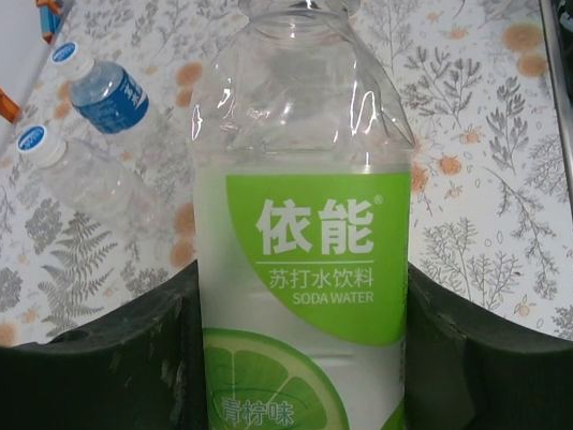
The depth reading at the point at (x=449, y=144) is 412 mm.
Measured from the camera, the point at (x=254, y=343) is 96 mm away.
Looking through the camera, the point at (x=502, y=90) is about 418 mm away.
